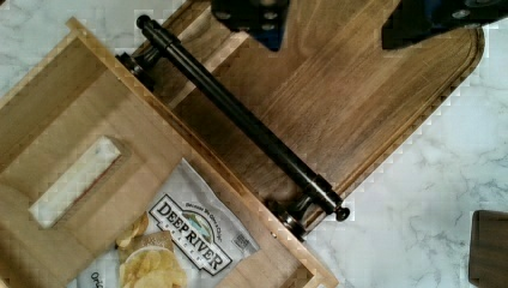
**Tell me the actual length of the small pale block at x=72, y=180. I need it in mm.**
It's 113 millimetres long.

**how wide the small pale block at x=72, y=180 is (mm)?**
Looks like 29 millimetres.

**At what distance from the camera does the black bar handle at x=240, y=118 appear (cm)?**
Roughly 37.9 centimetres.

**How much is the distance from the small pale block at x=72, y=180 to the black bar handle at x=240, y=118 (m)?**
I get 0.195 metres.

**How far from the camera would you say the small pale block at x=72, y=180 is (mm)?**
It's 401 millimetres away.

